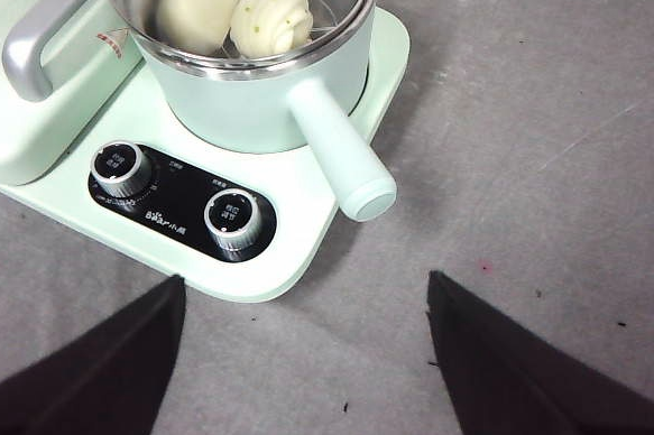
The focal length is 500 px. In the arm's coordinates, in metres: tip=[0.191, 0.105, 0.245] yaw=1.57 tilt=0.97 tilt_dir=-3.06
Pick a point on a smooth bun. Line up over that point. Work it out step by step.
Smooth bun: pixel (196, 8)
Spot straight below the gripper: (344, 424)
Offset right in the image: about -0.080 m
Offset up in the image: about 0.223 m
Image right, in the arm's axes = (cos(yaw), sin(yaw)) = (cos(1.57), sin(1.57)) = (0.001, 1.000)
Image up, in the arm's axes = (-sin(yaw), cos(yaw)) = (-1.000, 0.001)
Move = offset right * image right + offset up * image up = -0.080 * (0.001, 1.000) + 0.223 * (-1.000, 0.001) = (-0.223, -0.080) m
Goal = tip + move = (0.191, 0.105) + (-0.223, -0.080) = (-0.032, 0.025) m
Length of the move = sqrt((-0.223)^2 + (-0.080)^2) = 0.237 m
Lined up before the move (within 0.02 m)? 0.237 >= 0.02, so no
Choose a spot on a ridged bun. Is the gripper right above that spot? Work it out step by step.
Ridged bun: pixel (269, 19)
Spot straight below the gripper: (344, 424)
Offset right in the image: about -0.033 m
Offset up in the image: about 0.214 m
Image right, in the arm's axes = (cos(yaw), sin(yaw)) = (cos(1.57), sin(1.57)) = (0.001, 1.000)
Image up, in the arm's axes = (-sin(yaw), cos(yaw)) = (-1.000, 0.001)
Move = offset right * image right + offset up * image up = -0.033 * (0.001, 1.000) + 0.214 * (-1.000, 0.001) = (-0.214, -0.033) m
Goal = tip + move = (0.191, 0.105) + (-0.214, -0.033) = (-0.023, 0.072) m
Length of the move = sqrt((-0.214)^2 + (-0.033)^2) = 0.217 m
Lined up (within 0.02 m)? 0.217 >= 0.02, so no
